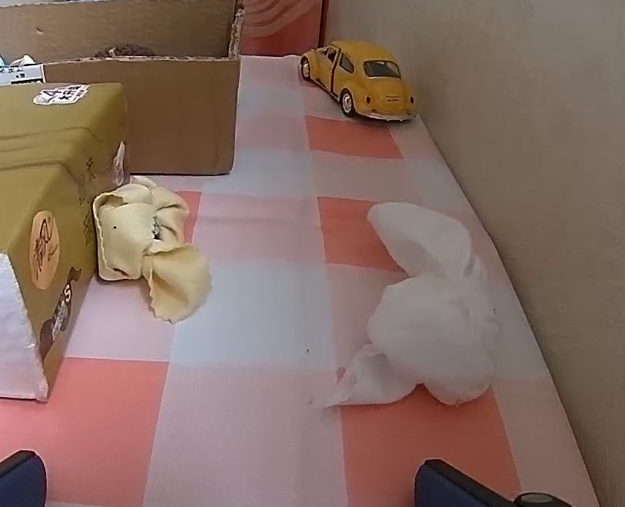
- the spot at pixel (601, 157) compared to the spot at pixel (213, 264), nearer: The spot at pixel (601, 157)
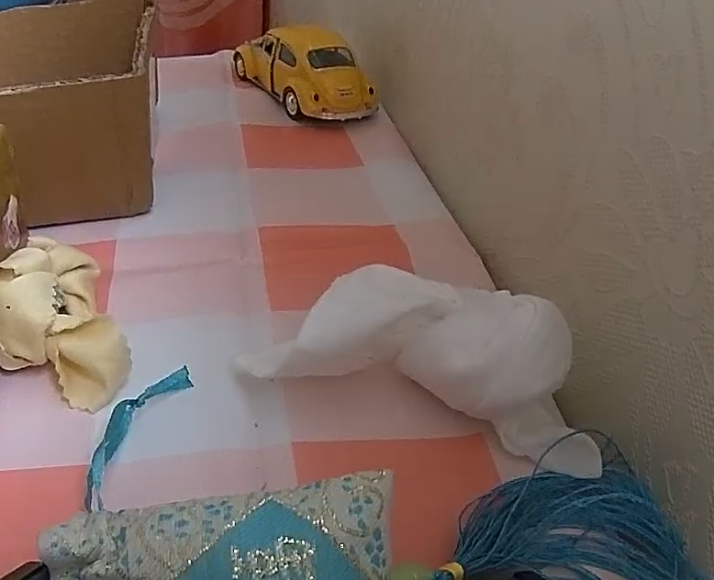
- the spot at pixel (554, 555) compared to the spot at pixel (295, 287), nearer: The spot at pixel (554, 555)
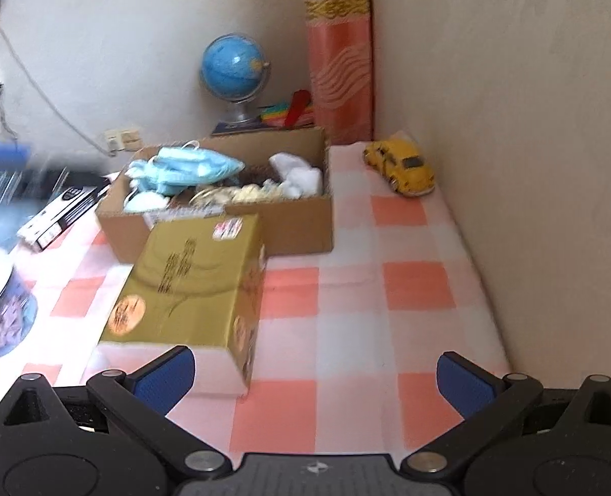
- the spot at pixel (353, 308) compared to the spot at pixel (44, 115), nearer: The spot at pixel (353, 308)
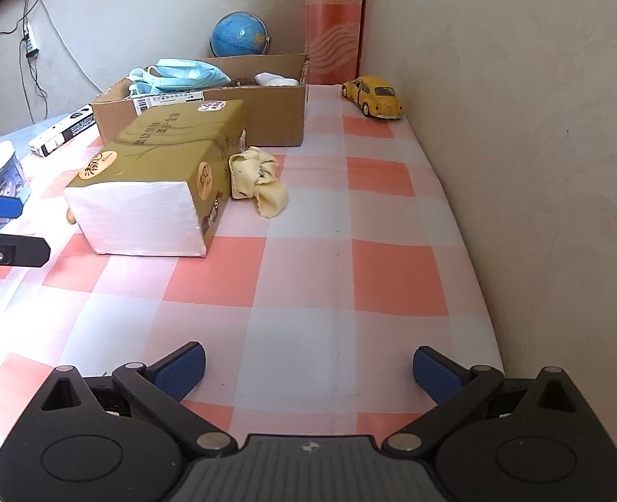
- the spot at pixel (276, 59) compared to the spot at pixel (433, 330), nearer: The spot at pixel (433, 330)
